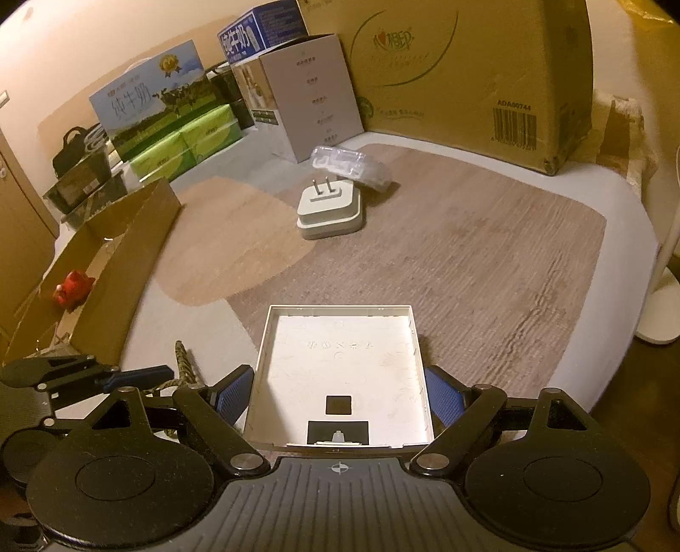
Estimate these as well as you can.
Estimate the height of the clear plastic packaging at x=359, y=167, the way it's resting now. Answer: Approx. 0.050 meters
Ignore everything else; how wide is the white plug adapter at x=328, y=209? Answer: Approx. 0.062 meters
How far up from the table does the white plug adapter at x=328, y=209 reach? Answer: Approx. 0.031 meters
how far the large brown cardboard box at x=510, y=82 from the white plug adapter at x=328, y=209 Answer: Approx. 0.241 meters
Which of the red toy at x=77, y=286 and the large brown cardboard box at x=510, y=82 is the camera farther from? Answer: The red toy
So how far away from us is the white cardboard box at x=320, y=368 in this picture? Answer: Approx. 0.146 meters
